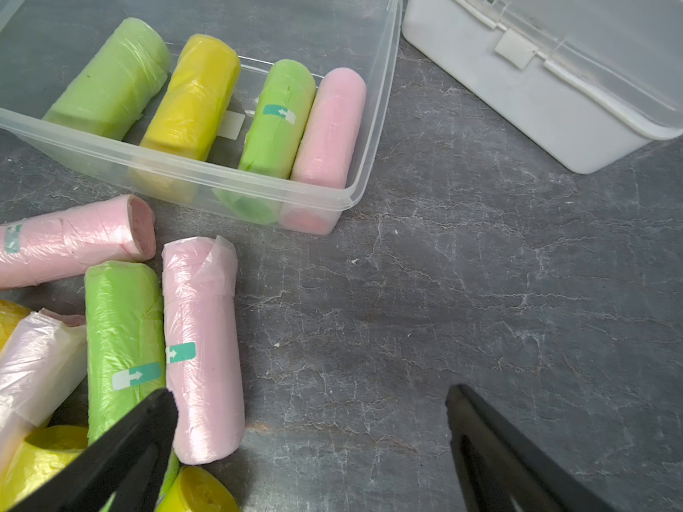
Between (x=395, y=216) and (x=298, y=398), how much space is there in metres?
0.173

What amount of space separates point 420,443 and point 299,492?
0.317 ft

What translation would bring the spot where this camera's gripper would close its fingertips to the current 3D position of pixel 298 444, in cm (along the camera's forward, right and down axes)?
(12.2, -2.3, 8.5)

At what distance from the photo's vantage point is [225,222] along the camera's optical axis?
0.257 metres

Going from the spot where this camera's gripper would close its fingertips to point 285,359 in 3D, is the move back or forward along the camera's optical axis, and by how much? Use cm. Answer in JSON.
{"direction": "forward", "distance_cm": 13.7}

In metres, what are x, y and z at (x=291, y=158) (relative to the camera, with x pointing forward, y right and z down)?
(0.239, -0.044, -0.078)

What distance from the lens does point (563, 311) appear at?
27.7 cm

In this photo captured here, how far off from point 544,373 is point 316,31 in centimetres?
40.0

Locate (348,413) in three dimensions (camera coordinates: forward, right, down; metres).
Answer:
(0.229, 0.004, 0.114)

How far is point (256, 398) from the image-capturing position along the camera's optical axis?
0.222m

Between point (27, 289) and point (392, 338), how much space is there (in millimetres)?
316

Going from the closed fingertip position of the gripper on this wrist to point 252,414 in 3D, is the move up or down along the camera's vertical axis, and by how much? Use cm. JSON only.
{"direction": "down", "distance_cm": 6.6}

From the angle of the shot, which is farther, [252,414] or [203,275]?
[252,414]

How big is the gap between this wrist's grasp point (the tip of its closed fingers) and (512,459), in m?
0.055

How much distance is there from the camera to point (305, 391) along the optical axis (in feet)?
0.749

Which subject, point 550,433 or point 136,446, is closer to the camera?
point 136,446

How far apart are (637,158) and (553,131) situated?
0.111m

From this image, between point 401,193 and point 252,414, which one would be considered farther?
point 401,193

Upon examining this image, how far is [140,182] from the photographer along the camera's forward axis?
225 millimetres

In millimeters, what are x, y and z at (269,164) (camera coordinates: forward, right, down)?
(224, -59, -69)

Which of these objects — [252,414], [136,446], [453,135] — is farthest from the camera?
[453,135]

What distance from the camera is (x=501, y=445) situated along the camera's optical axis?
7.7cm

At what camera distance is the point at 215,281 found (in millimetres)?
199

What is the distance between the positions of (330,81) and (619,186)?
307mm

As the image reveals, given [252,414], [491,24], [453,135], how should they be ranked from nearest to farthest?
[252,414]
[491,24]
[453,135]

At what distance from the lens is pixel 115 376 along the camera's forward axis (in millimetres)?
170

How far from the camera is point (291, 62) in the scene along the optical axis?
10.12 inches
